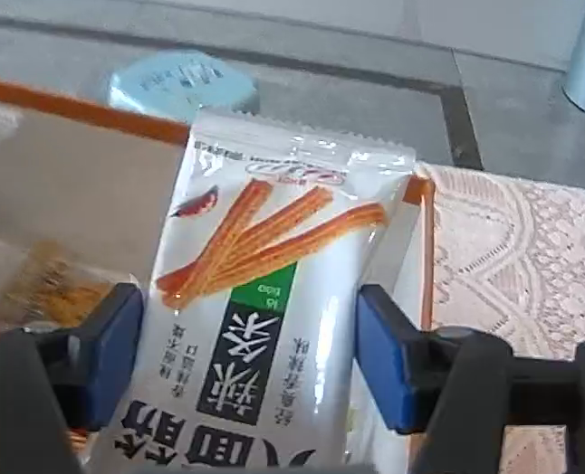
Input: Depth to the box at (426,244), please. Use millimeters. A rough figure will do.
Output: 274mm.
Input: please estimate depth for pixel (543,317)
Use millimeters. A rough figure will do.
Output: 408mm.
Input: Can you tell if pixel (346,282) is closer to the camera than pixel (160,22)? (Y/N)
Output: Y.
